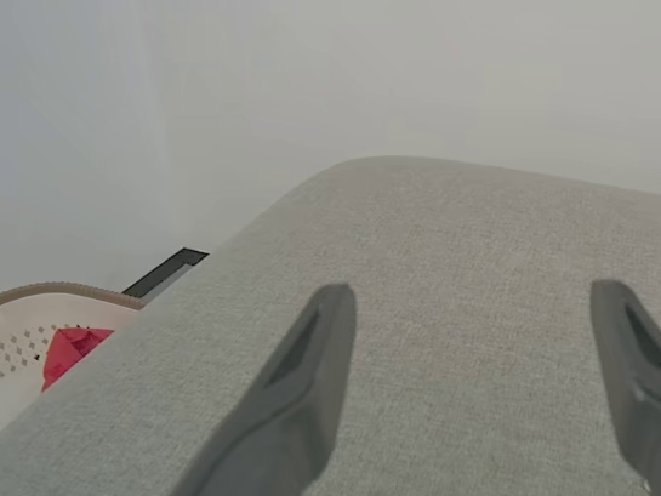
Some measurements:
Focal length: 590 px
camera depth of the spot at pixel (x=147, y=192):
966 millimeters
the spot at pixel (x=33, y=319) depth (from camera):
800 millimeters
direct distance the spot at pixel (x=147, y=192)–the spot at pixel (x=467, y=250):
681 millimeters
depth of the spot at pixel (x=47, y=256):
842 millimeters
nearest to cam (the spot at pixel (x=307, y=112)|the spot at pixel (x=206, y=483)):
the spot at pixel (x=206, y=483)
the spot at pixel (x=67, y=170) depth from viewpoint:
835 millimeters
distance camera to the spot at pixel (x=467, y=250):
388 millimeters
